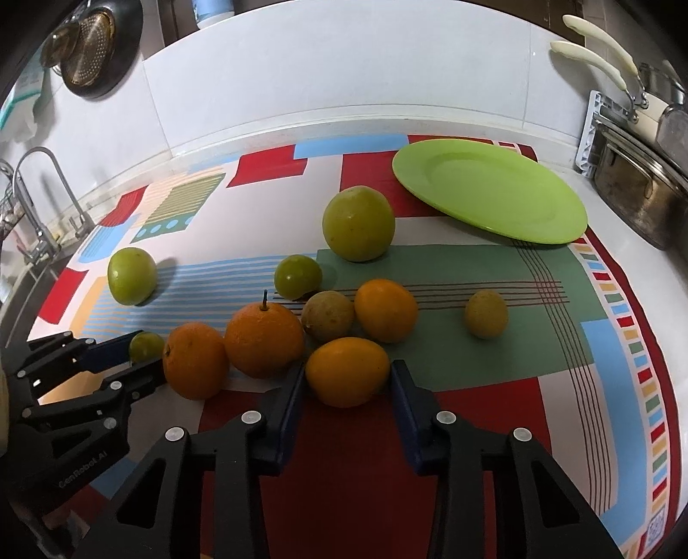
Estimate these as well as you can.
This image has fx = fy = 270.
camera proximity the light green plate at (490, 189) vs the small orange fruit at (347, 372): The small orange fruit
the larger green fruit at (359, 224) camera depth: 156mm
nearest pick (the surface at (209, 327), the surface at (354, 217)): The surface at (209, 327)
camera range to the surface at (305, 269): 152mm
